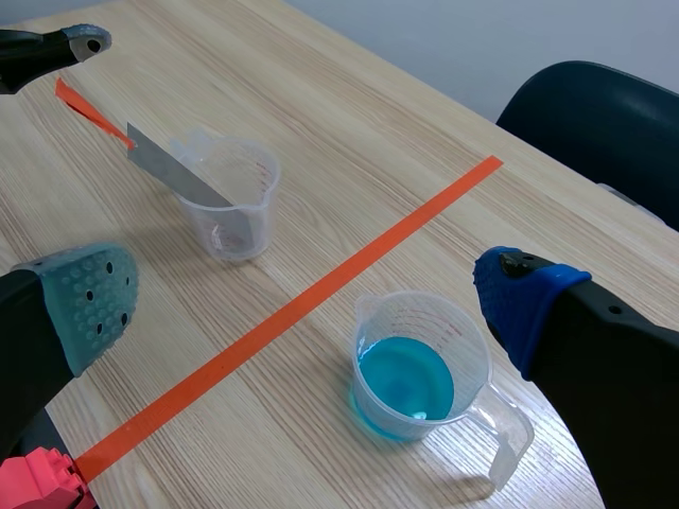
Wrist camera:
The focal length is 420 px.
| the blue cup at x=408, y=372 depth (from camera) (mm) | 340 |
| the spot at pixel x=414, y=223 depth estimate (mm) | 457 |
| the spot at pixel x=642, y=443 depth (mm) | 65 |
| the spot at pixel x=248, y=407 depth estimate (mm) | 324 |
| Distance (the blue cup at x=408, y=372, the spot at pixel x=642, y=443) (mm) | 283 |
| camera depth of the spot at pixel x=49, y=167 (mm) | 459 |
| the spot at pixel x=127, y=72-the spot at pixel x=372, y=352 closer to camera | spot at pixel x=372, y=352 |
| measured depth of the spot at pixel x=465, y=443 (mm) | 322 |
